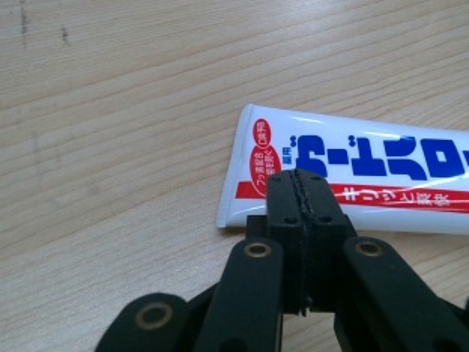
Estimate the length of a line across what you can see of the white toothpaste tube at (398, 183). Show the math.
Physical size ≈ 4.3 cm
Edges: (396, 230), (402, 125)
Size in the image = √((402 - 396)² + (230 - 125)²) = 105 px
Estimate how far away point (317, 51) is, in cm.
18.2
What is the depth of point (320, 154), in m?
0.131
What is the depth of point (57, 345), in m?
0.114
